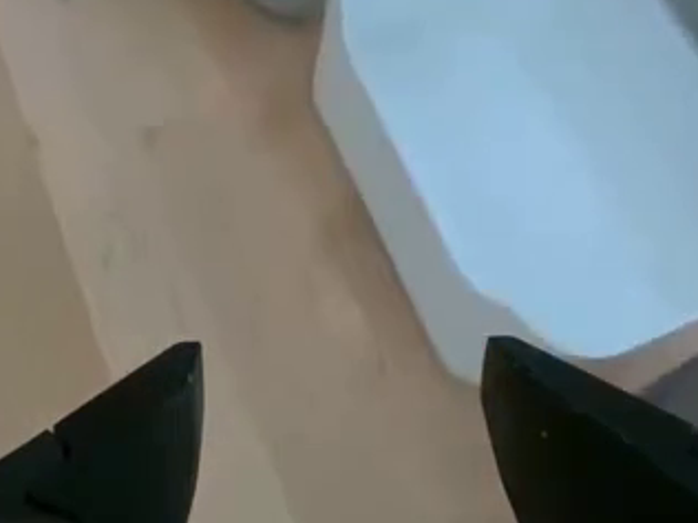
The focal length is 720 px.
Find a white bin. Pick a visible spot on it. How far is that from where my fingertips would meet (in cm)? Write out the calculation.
Where the fingertips would meet: at (339, 363), depth ≈ 10.9 cm
White bin: at (590, 206), depth ≈ 35.2 cm
Ahead = object depth - fingertip depth = 35.2 - 10.9 = 24.3 cm
Right of the fingertips ≈ 14.9 cm
Down from the fingertips ≈ -3.6 cm
Total distance = √(ahead² + right² + down²) = √(24.3² + 14.9² + (-3.6)²) = 28.7 cm
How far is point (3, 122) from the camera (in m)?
0.32
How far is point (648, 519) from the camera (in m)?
0.07
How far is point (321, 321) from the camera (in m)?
0.30
